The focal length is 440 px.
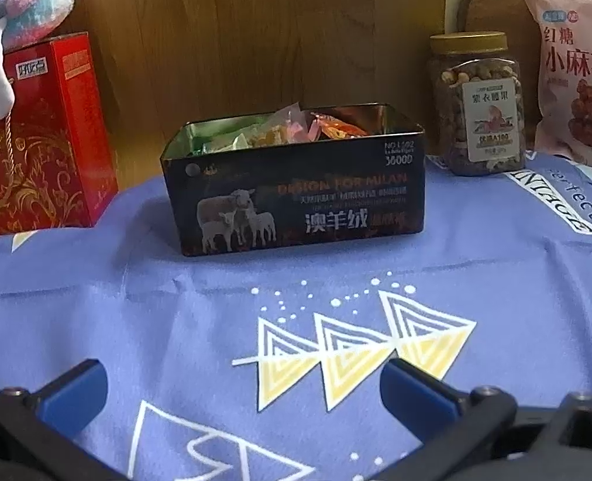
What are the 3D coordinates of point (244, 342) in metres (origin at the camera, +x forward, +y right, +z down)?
(0.262, -0.031, 0.062)

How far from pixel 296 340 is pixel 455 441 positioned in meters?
0.198

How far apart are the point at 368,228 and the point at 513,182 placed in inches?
7.84

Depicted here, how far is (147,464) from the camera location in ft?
0.608

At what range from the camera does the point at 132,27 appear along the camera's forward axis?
439 mm

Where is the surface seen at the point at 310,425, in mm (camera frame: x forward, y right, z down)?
(209, 9, 94)

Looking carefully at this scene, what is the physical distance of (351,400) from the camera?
22.1 centimetres

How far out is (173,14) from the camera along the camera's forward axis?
43.7 centimetres

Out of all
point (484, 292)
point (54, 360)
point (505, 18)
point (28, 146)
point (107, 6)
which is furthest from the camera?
point (505, 18)

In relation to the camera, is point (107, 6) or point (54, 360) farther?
point (107, 6)

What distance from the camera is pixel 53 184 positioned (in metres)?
0.394

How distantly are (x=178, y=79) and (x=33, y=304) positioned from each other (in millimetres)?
310

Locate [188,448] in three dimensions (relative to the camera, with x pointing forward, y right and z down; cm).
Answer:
(19.7, -5.2, 10.5)

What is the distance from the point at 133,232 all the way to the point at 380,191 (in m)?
0.224

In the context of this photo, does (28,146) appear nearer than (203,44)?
Yes

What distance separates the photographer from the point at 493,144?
0.445m

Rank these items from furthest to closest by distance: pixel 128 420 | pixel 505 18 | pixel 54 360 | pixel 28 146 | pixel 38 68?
1. pixel 505 18
2. pixel 28 146
3. pixel 38 68
4. pixel 54 360
5. pixel 128 420

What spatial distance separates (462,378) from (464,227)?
167 mm

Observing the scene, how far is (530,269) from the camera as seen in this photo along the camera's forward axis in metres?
0.294

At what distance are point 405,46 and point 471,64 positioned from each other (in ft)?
0.322

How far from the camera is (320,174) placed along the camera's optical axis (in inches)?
12.90

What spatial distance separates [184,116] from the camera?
0.503m

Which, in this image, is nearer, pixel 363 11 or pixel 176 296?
pixel 176 296
